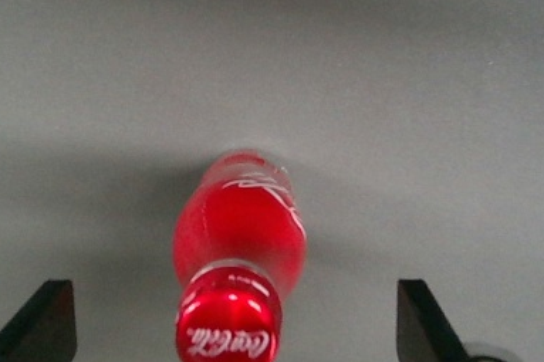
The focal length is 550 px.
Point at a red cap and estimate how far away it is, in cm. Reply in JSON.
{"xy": [230, 311], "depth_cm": 12.5}
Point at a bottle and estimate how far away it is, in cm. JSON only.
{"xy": [239, 244], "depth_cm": 15.8}
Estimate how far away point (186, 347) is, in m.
0.125
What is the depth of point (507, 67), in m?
0.310
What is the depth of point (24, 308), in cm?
12.2
